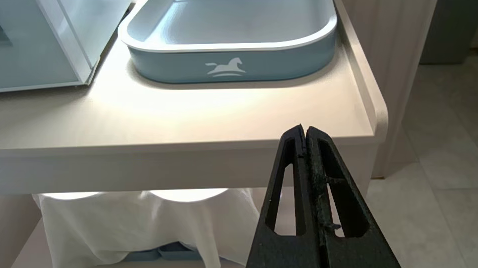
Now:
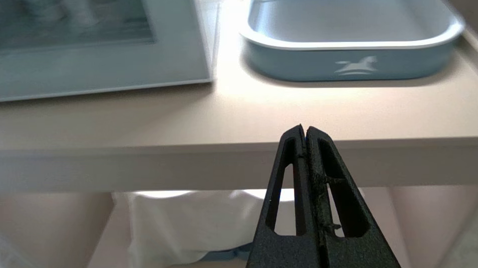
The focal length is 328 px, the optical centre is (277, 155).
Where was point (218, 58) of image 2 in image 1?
[105, 61]
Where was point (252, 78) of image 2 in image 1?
[134, 81]
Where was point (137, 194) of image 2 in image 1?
[44, 196]
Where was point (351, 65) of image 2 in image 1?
[221, 66]
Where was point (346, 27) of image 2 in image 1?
[245, 27]
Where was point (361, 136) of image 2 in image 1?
[211, 138]
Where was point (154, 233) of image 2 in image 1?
[69, 235]
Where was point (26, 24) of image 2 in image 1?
out of view
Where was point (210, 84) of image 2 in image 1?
[86, 87]
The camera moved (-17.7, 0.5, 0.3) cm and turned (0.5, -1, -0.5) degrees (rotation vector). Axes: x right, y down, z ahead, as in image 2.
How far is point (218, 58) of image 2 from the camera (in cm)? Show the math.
In image 1: (105, 61)
Lens distortion: small
Without the rotation = (105, 61) rotated by (-0.5, 1, 0.5) degrees = (113, 63)
Disparity in x = 113 - 218 = -105 px
Pixels from centre = 113 - 277 = -164 px
Depth = (focal length * move right - pixels from centre * move ahead) / disparity = (328 * (-17.7) - (-164) * 0.3) / (-105) = (-5805.6 - (-49.2)) / (-105) = -5756.4 / (-105) = 54.8 cm
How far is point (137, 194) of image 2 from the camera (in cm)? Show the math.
In image 1: (44, 196)
Lens distortion: small
Without the rotation = (44, 196) rotated by (-0.5, 1, 0.5) degrees = (52, 196)
Disparity in x = 52 - 137 = -85 px
Pixels from centre = 52 - 277 = -225 px
Depth = (focal length * move right - pixels from centre * move ahead) / disparity = (328 * (-17.7) - (-225) * 0.3) / (-85) = (-5805.6 - (-67.5)) / (-85) = -5738.1 / (-85) = 67.5 cm
